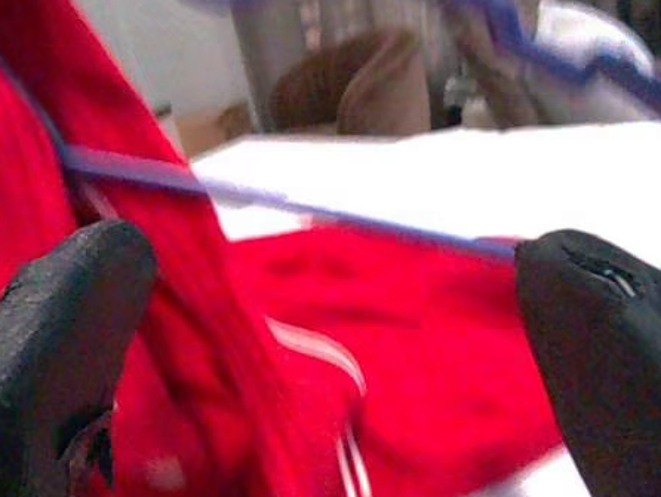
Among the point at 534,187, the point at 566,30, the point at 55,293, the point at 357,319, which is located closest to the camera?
the point at 55,293

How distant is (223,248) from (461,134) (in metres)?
0.474

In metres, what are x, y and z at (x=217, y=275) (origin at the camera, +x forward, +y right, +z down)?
(0.184, -0.035, 0.008)

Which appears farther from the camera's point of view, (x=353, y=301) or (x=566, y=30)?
(x=566, y=30)

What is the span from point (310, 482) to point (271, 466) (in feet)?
0.046

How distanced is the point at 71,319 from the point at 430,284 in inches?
9.13

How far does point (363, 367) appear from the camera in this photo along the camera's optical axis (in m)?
0.260

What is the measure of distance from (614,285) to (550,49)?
97 mm

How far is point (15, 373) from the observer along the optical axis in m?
0.060

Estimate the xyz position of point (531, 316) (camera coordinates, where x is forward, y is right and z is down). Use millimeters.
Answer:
(101, 32, 11)

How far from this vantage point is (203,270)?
7.18 inches

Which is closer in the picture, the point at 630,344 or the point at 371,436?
the point at 630,344

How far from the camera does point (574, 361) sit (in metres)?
0.087

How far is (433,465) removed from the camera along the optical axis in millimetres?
218

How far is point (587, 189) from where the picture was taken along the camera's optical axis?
0.429m

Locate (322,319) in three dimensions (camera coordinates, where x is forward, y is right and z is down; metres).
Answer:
(0.292, -0.004, 0.034)

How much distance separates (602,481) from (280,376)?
0.123 m

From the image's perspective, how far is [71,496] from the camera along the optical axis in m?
0.073

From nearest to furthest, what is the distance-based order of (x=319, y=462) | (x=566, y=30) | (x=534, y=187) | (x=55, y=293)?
(x=55, y=293)
(x=319, y=462)
(x=534, y=187)
(x=566, y=30)

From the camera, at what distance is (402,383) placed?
9.82 inches

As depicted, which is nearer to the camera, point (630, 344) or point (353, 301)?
point (630, 344)

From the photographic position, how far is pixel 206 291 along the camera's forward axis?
0.183 meters
